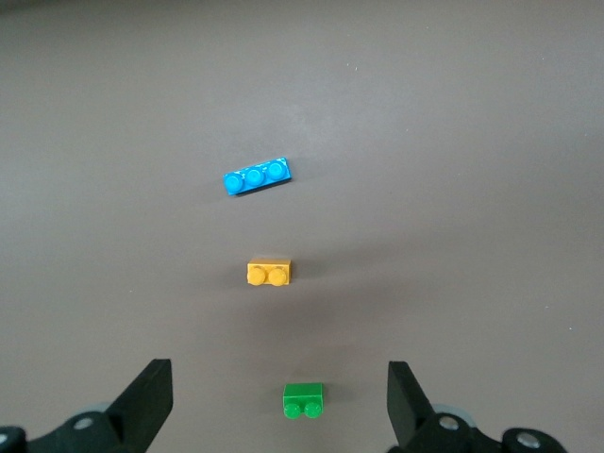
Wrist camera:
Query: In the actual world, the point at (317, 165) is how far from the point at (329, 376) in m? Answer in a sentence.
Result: That's roughly 0.346 metres.
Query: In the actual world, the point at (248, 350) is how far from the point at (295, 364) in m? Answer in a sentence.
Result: That's roughly 0.082 metres.
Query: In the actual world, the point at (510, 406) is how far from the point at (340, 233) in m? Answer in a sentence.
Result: That's roughly 0.411 metres.
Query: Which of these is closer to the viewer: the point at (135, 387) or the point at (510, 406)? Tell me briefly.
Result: The point at (135, 387), it seems.
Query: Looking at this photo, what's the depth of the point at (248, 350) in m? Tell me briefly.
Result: Close to 0.606 metres.
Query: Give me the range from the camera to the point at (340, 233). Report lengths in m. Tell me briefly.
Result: About 0.575 metres from the camera.
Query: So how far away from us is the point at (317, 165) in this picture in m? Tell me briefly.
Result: 0.561 metres, roughly.
